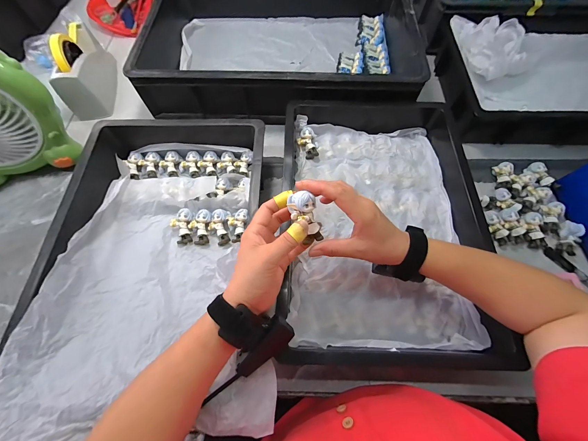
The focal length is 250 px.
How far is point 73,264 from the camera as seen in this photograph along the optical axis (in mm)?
386

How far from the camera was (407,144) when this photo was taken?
0.51 metres

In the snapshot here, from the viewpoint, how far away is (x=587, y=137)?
49.5cm

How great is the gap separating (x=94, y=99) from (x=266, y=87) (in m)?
0.39

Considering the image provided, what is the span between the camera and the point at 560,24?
21.05 inches

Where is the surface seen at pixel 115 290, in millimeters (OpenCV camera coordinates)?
(-279, 110, 396)

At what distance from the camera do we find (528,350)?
0.919ft

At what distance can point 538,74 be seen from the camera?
55.6 centimetres

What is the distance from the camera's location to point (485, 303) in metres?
0.30

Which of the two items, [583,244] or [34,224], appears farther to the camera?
[34,224]

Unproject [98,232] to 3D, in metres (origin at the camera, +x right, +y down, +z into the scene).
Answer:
(-0.334, 0.020, 0.433)

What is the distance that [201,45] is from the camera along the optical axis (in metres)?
0.67

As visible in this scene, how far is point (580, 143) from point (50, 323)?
97.3 cm

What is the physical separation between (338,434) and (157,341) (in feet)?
0.87

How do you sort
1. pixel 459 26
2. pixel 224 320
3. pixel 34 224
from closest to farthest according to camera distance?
1. pixel 224 320
2. pixel 34 224
3. pixel 459 26

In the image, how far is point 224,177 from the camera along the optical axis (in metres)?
0.48

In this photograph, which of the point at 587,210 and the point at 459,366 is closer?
the point at 459,366

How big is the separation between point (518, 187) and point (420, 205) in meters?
0.19

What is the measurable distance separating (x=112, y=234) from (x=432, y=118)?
630 millimetres

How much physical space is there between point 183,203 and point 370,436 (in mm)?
426

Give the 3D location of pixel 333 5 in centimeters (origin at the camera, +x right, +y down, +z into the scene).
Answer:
(10.3, -56.6, 66.6)

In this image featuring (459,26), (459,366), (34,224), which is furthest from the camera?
(459,26)
